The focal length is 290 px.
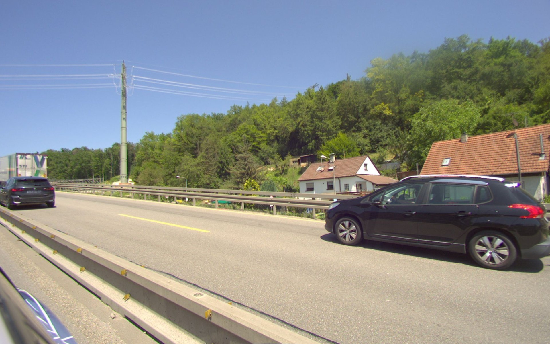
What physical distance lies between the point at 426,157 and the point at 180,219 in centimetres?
3760

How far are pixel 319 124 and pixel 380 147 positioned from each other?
1463cm

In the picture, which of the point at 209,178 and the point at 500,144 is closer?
the point at 500,144

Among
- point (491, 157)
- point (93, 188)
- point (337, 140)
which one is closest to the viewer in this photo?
point (93, 188)

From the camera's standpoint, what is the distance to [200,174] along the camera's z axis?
71.7m

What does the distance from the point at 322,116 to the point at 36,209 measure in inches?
2152

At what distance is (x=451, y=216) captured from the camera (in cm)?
495

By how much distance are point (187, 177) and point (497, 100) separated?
6558 cm

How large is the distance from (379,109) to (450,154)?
1375 inches

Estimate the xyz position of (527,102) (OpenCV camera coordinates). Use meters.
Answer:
(41.07, -10.64, 45.73)

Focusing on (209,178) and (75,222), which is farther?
(209,178)

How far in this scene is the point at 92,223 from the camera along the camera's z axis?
9.63m

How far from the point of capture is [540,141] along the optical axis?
25.5 metres

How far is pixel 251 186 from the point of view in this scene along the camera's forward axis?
43.7 metres

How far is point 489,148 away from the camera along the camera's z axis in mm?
28572

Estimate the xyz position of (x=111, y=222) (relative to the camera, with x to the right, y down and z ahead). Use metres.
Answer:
(-5.50, 1.72, 9.88)

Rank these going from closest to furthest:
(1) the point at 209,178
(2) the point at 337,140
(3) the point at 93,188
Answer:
1. (3) the point at 93,188
2. (2) the point at 337,140
3. (1) the point at 209,178

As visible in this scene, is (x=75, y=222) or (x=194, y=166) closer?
(x=75, y=222)

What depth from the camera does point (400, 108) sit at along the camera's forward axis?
63.3 m

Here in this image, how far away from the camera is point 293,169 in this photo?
70622 mm

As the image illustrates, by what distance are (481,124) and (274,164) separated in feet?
140

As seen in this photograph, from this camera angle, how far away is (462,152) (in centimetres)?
3044

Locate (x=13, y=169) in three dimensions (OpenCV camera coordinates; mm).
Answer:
(-26493, -112, 29453)
